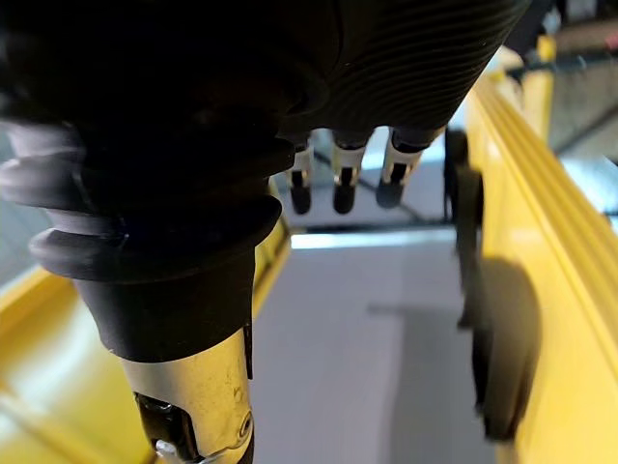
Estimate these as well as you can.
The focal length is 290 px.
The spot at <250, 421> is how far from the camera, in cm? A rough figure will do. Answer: about 10 cm
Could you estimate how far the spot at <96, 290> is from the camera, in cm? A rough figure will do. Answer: about 7 cm
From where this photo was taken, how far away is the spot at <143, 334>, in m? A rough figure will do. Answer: about 0.07 m
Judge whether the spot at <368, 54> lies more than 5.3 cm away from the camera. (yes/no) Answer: yes
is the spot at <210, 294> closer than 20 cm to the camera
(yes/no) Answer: yes
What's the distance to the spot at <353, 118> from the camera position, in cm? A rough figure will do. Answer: about 10 cm
